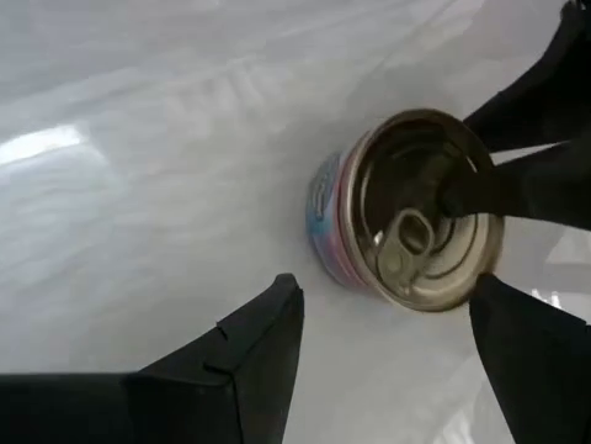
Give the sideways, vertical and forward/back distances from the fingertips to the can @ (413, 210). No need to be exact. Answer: 17 mm to the right / 4 mm up / 63 mm forward
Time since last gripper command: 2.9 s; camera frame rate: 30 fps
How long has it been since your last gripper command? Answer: It has been 2.9 s since my last gripper command.
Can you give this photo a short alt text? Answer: A small pull-tab can on a shiny pale surface, with black gripper fingers around it.
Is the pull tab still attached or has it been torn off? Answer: The pull tab is still attached.
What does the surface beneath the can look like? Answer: It is pale, smooth and glossy, with bright streaks of reflected light.
